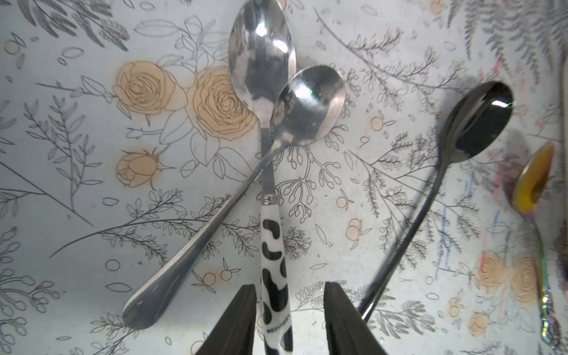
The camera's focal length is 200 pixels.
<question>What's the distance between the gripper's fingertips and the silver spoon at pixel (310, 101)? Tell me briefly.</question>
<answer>Approximately 9.0 centimetres.</answer>
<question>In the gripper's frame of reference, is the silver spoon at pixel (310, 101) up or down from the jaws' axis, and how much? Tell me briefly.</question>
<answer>Shift 7.4 centimetres up.</answer>
